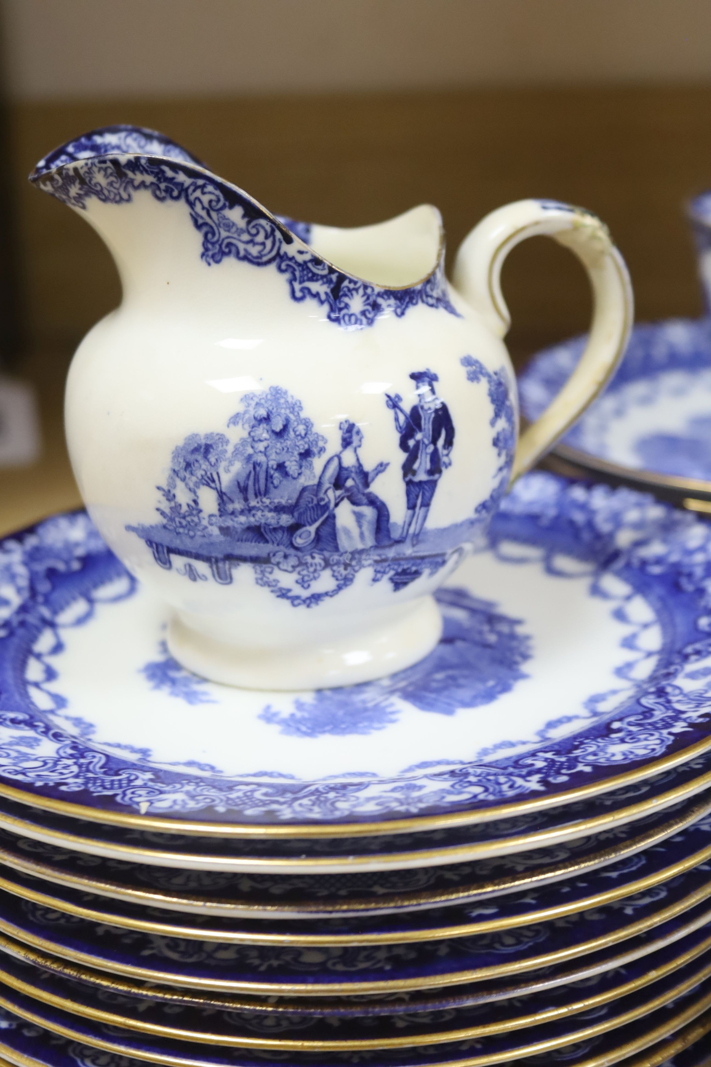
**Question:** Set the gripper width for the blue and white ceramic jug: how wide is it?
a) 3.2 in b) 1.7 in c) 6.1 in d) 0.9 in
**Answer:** c

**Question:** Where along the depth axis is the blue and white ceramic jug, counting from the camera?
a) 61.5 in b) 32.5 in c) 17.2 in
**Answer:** c

